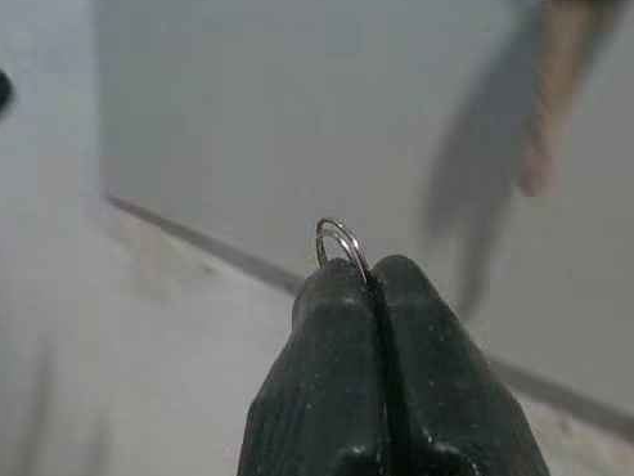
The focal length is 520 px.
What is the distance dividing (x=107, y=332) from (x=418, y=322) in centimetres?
29.4

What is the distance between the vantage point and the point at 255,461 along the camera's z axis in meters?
0.056

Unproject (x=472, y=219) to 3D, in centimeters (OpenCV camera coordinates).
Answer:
(4.6, -0.6, 15.5)

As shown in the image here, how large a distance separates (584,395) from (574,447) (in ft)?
0.061

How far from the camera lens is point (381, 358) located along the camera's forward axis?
0.228ft

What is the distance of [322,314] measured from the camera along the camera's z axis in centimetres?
7.2

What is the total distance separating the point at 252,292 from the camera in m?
0.230

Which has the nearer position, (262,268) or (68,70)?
(262,268)

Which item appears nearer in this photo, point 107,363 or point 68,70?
point 68,70

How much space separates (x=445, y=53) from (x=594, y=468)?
0.130 m

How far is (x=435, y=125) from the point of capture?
15.5cm

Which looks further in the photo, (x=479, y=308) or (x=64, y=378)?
(x=64, y=378)

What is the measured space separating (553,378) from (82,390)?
12.88 inches

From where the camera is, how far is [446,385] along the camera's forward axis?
6.1 centimetres

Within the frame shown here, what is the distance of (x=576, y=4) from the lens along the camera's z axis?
0.405 ft

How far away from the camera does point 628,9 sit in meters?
0.118

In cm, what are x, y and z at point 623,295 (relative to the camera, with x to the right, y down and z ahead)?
(8.0, 1.5, 13.4)
